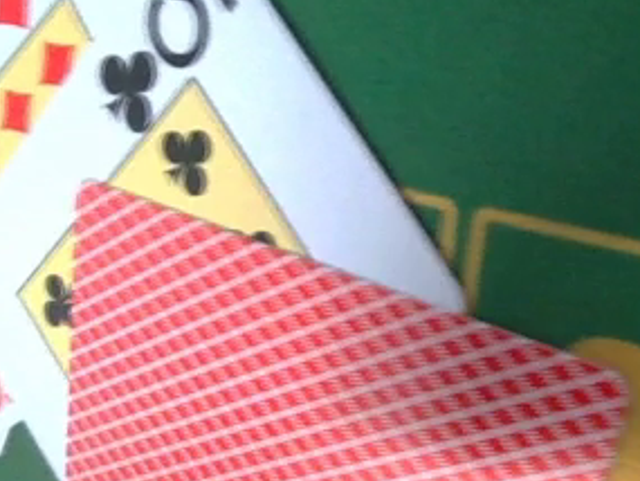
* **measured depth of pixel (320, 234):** 11.3 cm
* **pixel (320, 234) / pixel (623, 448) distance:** 4.5 cm
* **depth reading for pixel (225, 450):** 13.0 cm
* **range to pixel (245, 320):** 12.3 cm
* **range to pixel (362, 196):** 10.8 cm
